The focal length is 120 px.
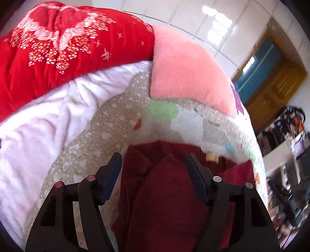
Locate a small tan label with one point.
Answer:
[211, 157]

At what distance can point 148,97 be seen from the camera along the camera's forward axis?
313mm

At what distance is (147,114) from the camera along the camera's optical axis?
0.277 meters

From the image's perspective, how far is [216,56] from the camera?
137.9 centimetres

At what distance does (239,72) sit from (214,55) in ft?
3.077

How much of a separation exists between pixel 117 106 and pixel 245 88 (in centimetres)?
320.8

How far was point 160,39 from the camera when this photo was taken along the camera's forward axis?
35.6 cm

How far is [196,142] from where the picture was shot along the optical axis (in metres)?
0.285

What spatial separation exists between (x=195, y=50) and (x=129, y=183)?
0.419 metres

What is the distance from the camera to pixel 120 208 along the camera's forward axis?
132 mm

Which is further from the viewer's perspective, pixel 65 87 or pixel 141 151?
pixel 65 87

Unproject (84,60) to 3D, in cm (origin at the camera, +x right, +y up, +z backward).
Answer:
(-16.0, 15.3, -20.6)

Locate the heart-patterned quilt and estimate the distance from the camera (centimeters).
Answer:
(116, 124), 22.9 centimeters

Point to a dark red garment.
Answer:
(166, 193)

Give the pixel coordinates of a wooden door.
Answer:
(271,87)

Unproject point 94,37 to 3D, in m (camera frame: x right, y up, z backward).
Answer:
(-0.143, 0.214, -0.197)

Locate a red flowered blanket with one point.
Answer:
(61, 46)

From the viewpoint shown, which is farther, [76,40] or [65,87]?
[65,87]

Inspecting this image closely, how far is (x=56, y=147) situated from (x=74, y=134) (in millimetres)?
43

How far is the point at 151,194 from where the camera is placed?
150 mm

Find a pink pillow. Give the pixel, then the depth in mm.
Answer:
(185, 69), 300 mm

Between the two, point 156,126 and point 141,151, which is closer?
point 141,151

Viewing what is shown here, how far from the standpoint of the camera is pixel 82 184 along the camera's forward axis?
0.062 meters
